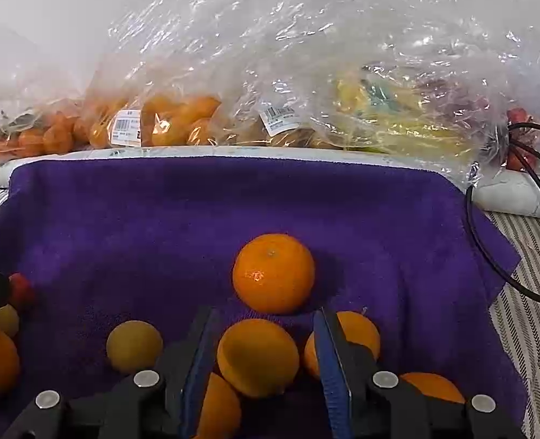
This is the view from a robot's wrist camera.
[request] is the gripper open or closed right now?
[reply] the gripper is open, with a gap between its two dark fingers.
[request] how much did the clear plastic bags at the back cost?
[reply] i can't tell what the bags cost from the photo.
[request] What's the camera depth reading for point (340,108)?
[reply] roughly 0.23 m
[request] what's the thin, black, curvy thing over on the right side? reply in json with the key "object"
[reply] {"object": "cable"}
[request] What's the depth to the orange citrus located at (258,357)?
[reply] roughly 0.12 m
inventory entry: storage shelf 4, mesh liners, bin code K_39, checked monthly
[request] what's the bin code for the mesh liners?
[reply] the bin code for the mesh liners is K_39.
[request] How much deeper does point (373,80) sit in the image than point (501,254)?
[reply] roughly 0.07 m
[request] Which lies at a shorter distance from the camera: the purple towel located at (162,215) or point (170,31)?
[reply] the purple towel located at (162,215)
